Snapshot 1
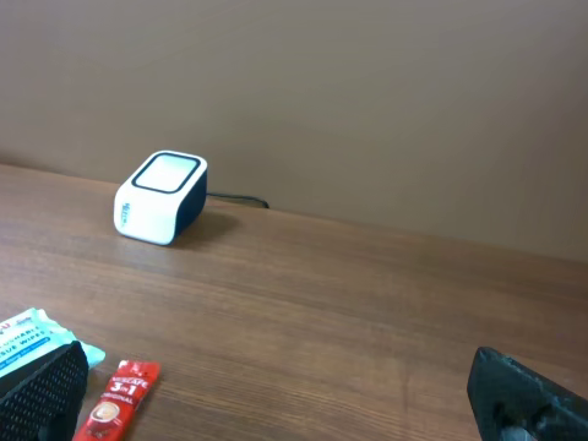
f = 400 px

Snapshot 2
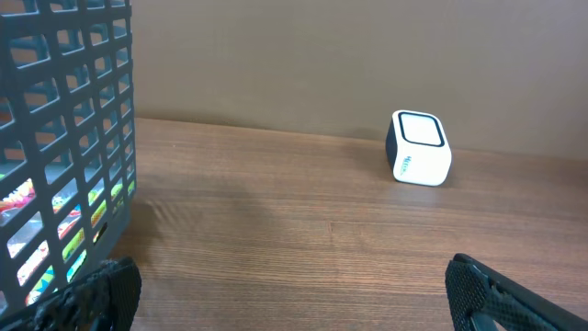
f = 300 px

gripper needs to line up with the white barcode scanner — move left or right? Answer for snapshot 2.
right

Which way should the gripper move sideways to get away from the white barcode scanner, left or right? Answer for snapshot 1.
right

